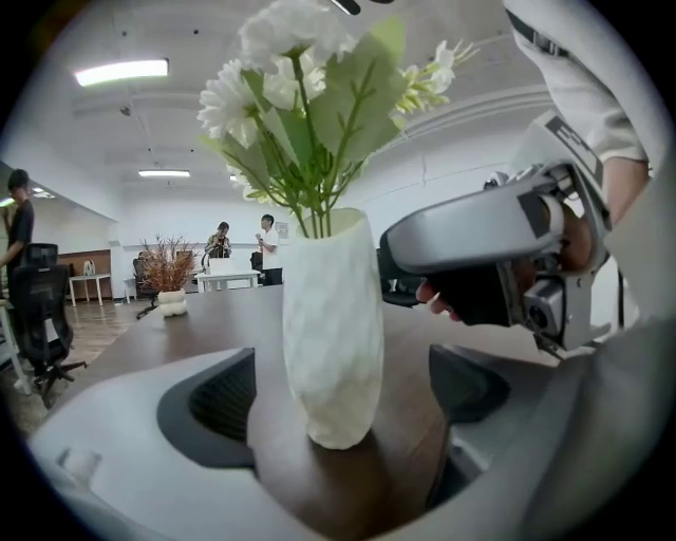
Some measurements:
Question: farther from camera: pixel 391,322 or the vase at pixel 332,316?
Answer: pixel 391,322

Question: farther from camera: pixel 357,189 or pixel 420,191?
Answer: pixel 357,189

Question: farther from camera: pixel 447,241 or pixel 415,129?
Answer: pixel 415,129

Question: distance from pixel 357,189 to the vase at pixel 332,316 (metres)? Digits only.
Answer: 3.607

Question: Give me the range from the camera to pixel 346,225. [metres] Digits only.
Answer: 0.104

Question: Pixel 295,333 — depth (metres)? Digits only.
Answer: 0.089

